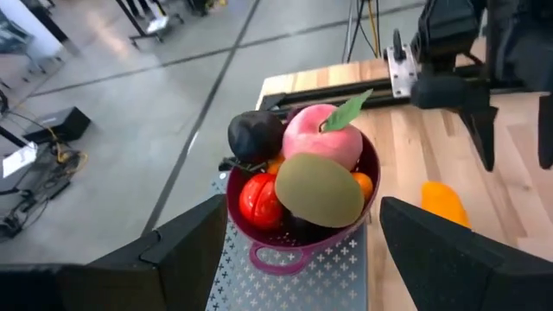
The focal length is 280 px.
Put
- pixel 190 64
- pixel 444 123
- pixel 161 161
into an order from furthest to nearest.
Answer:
pixel 190 64 > pixel 161 161 > pixel 444 123

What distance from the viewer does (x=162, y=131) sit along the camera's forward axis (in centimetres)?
237.4

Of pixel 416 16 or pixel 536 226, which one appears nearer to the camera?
pixel 536 226

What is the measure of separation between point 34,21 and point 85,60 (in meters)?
0.98

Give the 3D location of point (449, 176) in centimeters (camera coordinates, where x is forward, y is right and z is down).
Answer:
(43.5, 26.7, 2.9)

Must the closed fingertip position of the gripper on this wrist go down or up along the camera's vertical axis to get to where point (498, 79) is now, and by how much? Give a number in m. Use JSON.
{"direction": "up", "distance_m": 0.092}

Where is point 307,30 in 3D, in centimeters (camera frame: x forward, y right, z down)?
(268.7, 27.1, -122.9)

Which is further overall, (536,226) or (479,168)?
(479,168)

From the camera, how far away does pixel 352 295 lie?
25.2cm

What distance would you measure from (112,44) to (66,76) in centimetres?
80.0

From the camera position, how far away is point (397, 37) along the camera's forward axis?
0.64 meters

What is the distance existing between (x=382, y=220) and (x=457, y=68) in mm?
569

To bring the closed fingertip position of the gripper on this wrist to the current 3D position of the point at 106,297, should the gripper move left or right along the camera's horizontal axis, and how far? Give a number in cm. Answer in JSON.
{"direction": "left", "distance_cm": 3.7}

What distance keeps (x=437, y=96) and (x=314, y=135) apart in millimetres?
124

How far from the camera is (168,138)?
89.60 inches

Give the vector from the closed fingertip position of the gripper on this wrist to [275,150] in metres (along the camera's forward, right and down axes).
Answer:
(0.168, -0.014, -0.026)

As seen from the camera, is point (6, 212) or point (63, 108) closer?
point (6, 212)

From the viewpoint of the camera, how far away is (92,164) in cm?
239.9

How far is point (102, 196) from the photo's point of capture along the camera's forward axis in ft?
6.84

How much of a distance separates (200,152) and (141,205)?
0.53 metres

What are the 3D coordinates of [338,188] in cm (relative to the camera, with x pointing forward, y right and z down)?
(20.6, 4.3, 2.2)

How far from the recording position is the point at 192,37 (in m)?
3.49

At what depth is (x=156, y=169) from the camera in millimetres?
2077

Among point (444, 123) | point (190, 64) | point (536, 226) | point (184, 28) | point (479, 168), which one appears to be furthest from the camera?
point (184, 28)

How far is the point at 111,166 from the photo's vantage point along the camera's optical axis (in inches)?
90.08

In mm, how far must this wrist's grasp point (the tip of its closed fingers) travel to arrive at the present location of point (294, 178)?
103

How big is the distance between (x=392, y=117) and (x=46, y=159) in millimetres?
3112
